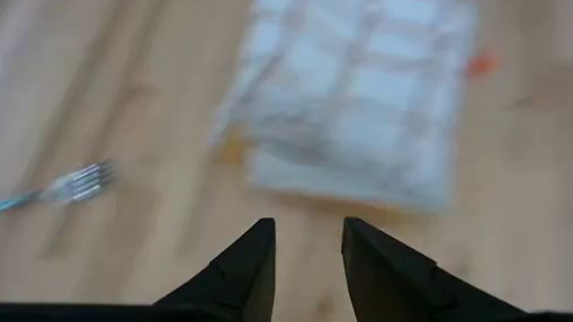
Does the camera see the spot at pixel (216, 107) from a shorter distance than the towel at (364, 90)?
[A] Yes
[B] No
[B]
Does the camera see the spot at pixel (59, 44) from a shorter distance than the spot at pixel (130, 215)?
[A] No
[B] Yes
[A]
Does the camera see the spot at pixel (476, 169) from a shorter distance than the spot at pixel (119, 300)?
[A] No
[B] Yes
[A]
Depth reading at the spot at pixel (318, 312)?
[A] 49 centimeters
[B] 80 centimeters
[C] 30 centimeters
[C]
